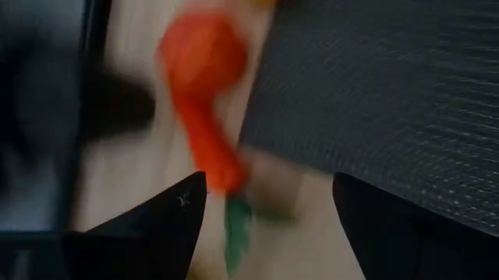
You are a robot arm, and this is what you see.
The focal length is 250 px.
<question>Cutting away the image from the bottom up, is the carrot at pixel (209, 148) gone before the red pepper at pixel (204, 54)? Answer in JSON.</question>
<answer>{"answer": "yes"}</answer>
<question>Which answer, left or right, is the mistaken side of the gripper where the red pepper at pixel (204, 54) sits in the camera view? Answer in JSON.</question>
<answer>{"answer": "right"}</answer>
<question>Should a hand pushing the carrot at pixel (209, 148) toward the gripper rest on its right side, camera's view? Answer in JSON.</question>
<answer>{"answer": "no"}</answer>
